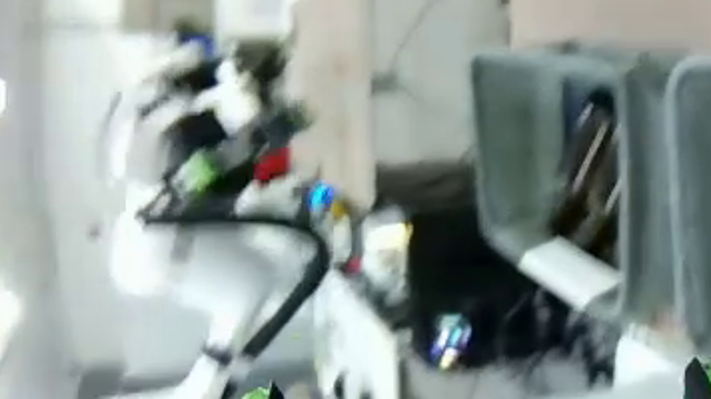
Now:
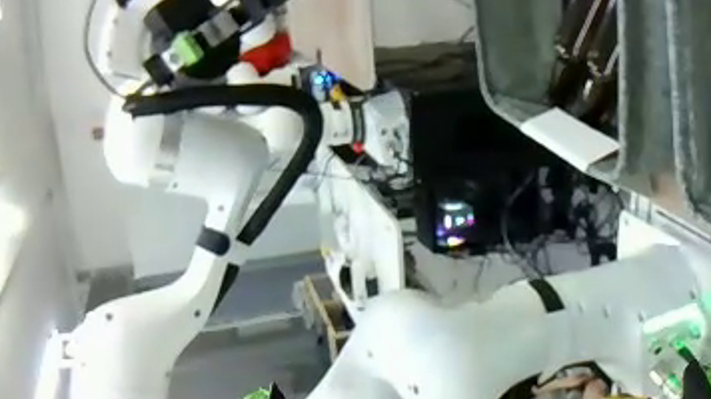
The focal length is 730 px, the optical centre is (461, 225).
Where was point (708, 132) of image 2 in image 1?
[709, 272]
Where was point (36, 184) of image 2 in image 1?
[31, 277]
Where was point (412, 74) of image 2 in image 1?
[411, 192]
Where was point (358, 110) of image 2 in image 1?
[358, 226]
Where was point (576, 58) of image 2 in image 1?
[577, 191]
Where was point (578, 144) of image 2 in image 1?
[578, 277]
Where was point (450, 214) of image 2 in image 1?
[445, 331]
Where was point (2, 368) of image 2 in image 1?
out of view
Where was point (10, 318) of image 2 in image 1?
out of view
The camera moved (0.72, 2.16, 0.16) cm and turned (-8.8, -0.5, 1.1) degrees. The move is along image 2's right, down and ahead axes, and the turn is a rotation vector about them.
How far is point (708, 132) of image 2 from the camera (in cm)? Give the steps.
Match in image 1: (709, 272)
Lens distortion: too large to triangulate
Estimated depth ~ 50.9 cm
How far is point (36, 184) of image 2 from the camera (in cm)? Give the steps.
Match in image 1: (31, 277)
Lens distortion: too large to triangulate
Estimated depth ~ 429.1 cm
